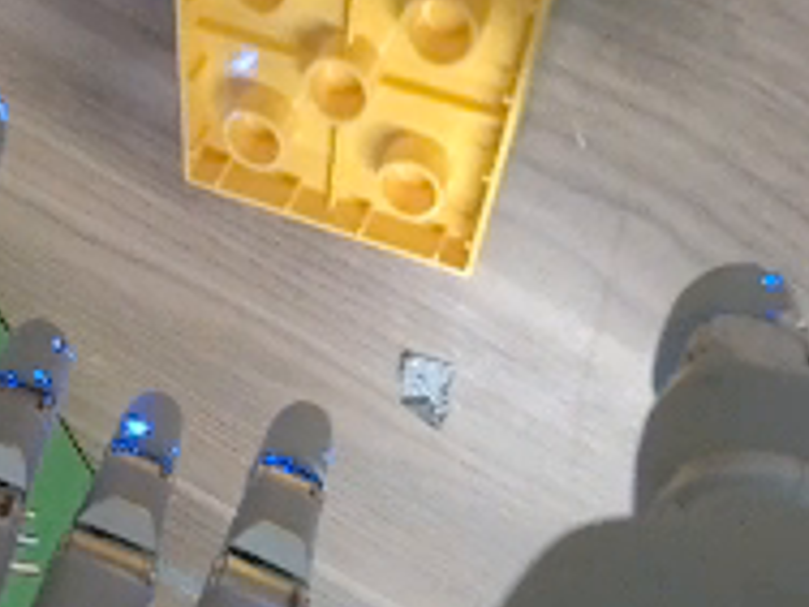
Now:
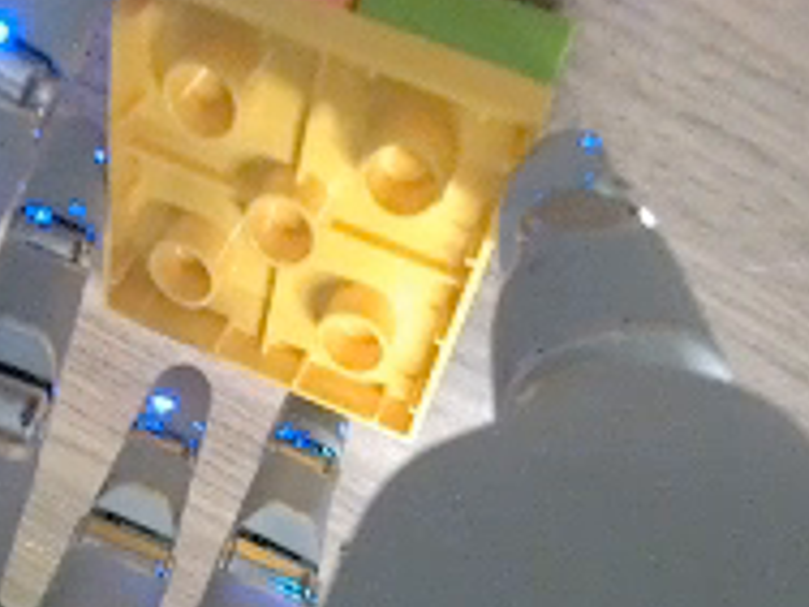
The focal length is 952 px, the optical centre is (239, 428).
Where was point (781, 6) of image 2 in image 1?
out of view
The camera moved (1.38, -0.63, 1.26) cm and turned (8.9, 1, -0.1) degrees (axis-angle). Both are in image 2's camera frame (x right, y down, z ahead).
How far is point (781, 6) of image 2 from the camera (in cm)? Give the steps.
Match in image 1: out of view, so can't triangulate
Depth by eye: about 13.5 cm
